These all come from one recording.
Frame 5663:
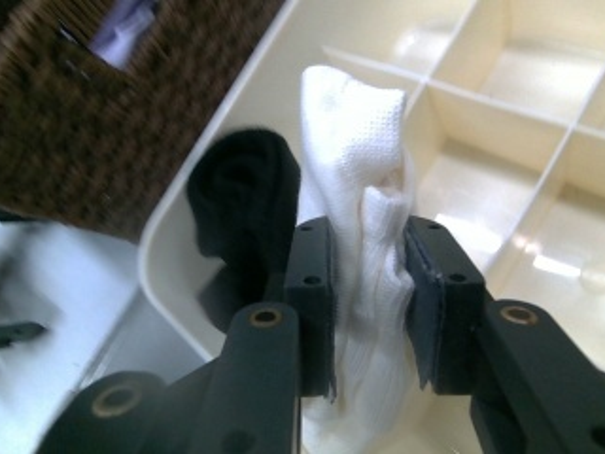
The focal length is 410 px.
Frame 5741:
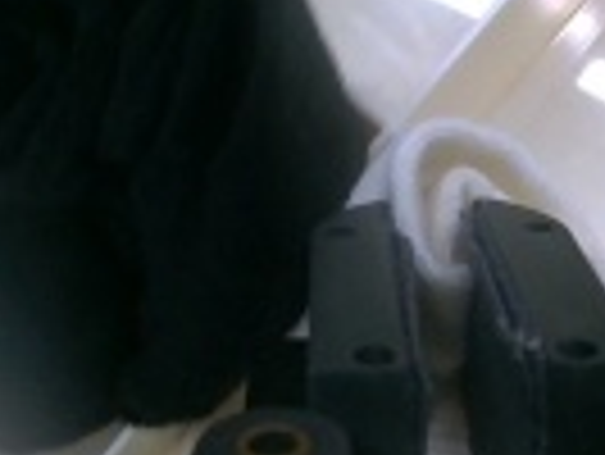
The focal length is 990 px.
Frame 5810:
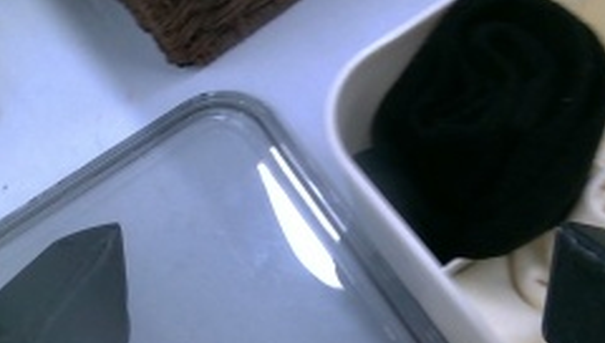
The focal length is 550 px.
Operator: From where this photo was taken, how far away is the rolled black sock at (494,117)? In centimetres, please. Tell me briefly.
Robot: It's roughly 15.1 cm from the lens.
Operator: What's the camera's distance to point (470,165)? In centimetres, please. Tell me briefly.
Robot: Point (470,165) sits about 15.4 cm away.
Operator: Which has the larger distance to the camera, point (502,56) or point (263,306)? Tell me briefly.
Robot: Point (263,306) is further.
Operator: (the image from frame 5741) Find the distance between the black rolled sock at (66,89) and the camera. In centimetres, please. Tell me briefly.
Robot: The black rolled sock at (66,89) sits about 11.1 cm away.
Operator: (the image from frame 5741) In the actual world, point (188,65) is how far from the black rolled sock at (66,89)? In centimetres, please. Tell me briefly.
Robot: Just about 1.8 cm.
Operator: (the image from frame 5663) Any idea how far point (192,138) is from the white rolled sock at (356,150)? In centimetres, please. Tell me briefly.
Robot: I get 20.8 cm.
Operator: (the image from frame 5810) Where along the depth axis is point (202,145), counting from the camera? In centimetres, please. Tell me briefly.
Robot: Estimated at 24.0 cm.
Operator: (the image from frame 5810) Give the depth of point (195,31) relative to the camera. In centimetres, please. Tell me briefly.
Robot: Roughly 23.6 cm.
